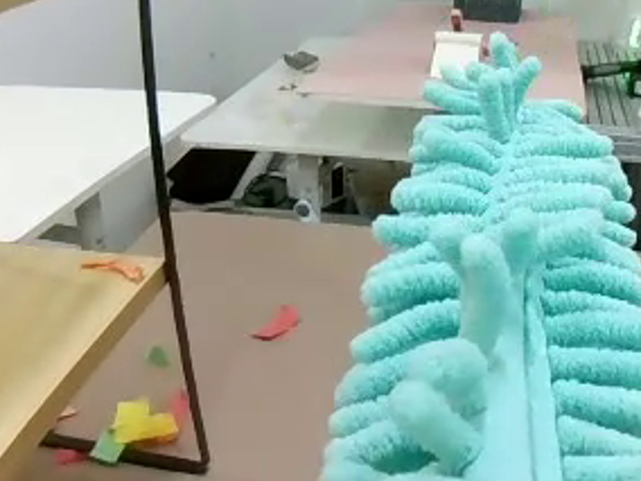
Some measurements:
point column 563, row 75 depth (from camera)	176 centimetres
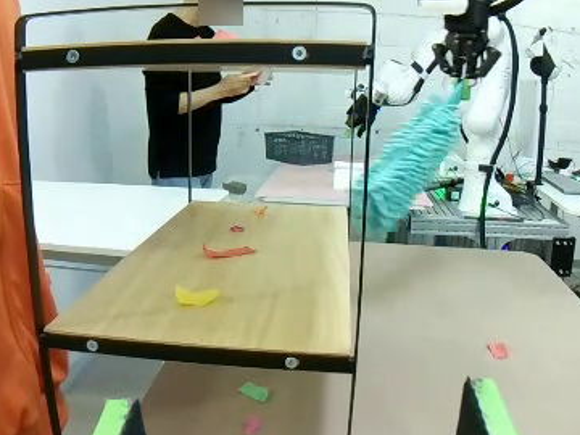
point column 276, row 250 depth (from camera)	53 centimetres
